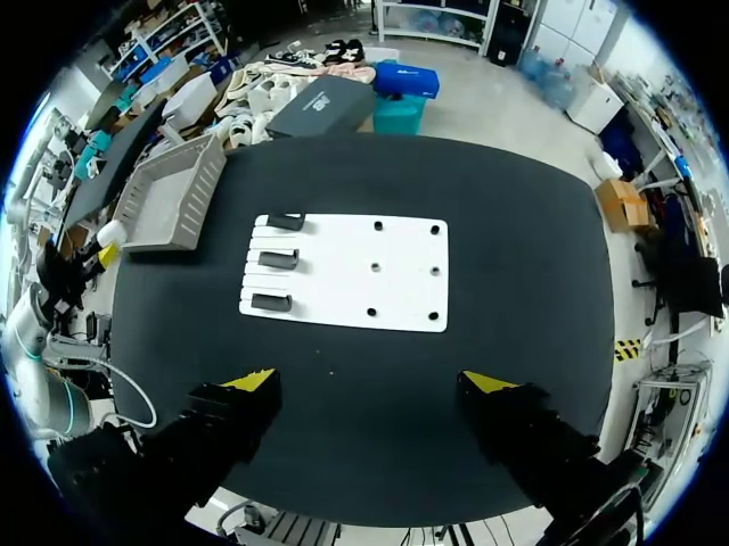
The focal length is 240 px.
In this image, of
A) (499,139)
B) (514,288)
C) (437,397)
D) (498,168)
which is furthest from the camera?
(499,139)

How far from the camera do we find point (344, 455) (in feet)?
0.930

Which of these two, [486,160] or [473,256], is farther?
[486,160]

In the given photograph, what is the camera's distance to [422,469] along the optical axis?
0.272 m

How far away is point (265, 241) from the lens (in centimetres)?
34.4

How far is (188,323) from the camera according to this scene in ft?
1.099

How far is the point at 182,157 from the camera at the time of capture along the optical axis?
374mm

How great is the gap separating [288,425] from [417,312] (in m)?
0.250

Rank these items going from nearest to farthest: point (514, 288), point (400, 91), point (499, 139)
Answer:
point (514, 288), point (400, 91), point (499, 139)

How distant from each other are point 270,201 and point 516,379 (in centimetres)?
48.4

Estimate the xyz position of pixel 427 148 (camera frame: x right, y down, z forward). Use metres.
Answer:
(0.103, -0.245, 0.369)

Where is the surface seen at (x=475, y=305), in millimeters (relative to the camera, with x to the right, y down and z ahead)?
(148, 28, 312)

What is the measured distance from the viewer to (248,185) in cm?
38.0

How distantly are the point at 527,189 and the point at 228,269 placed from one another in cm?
54.3

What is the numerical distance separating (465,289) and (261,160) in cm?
43.3

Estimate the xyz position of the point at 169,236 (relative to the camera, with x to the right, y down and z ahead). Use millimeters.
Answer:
(-434, -108, 378)

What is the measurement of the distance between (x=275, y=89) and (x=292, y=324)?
0.884m

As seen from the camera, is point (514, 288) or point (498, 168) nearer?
point (514, 288)

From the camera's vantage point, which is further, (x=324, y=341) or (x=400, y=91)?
(x=400, y=91)

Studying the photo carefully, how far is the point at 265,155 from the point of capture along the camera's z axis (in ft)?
1.291

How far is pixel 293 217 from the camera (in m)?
0.325

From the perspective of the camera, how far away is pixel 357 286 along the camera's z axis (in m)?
0.321

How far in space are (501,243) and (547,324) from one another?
14.9 cm
